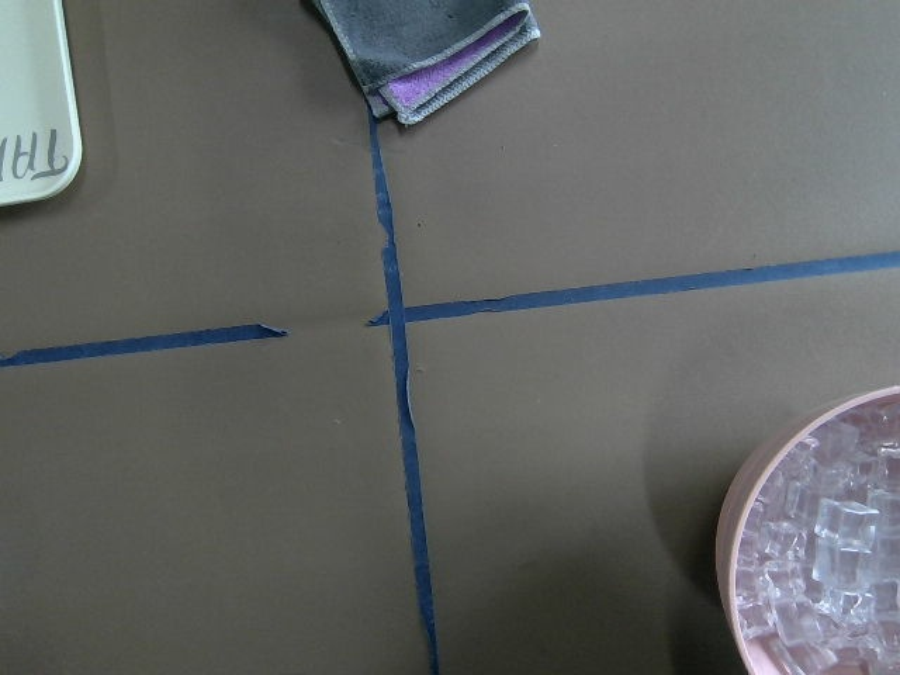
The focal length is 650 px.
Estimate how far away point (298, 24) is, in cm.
42.9
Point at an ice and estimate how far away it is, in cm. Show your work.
Location: (845, 521)
Opposite edges: (841, 546), (850, 501)
Size in the image = sqrt((850 - 841)^2 + (546 - 501)^2) = 46 px
Physical size: about 2.6 cm
Depth = focal length * physical size / size in the image = 650 * 2.6 / 46 = 36.7 cm
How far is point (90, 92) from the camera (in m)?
0.433
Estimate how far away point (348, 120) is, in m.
0.427
